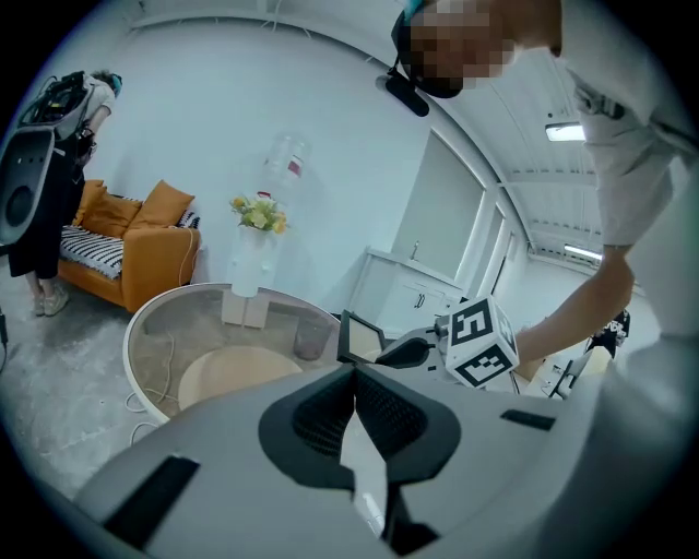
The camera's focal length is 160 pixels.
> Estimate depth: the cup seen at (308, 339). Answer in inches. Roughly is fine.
26 in.
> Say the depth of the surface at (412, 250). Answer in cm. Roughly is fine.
179 cm.
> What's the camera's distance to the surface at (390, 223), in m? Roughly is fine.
1.51 m.
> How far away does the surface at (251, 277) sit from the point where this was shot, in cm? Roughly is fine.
52 cm.
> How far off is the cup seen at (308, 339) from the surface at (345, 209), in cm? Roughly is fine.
109 cm.
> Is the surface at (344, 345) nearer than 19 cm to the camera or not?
Nope.
